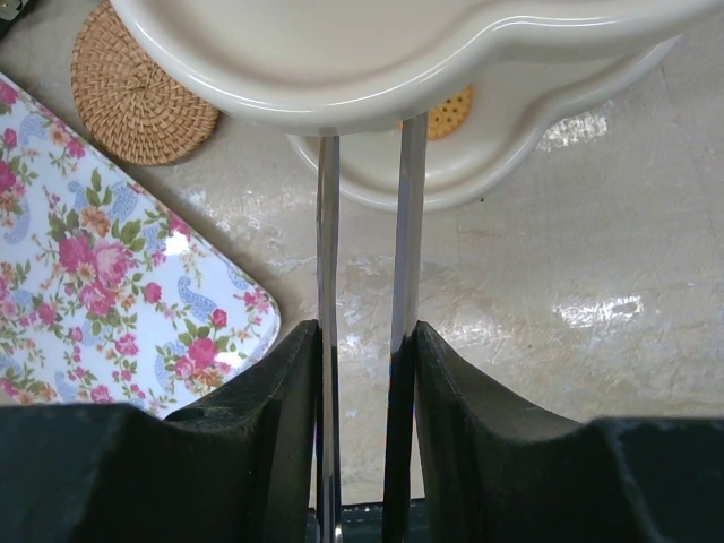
Quick one: depth of the point at column 707, row 330? Give it in cm. Digits only.

25.4

how far is it the point at column 231, row 346 to the point at column 701, row 475
Give it in cm. Digits only.

31.2

Range to the point at column 701, row 475? Give it in cm. Digits only.

3.1

What's the z-distance of the point at column 163, row 49 from the camera? Give it in cm. Digits only.

12.6

Which sits closer to the camera, the point at column 252, row 104 or the point at column 208, row 119, in this frame?

point at column 252, row 104

dist the point at column 163, row 49 to the point at column 707, row 330? Give it in cm. Digits only.

30.0

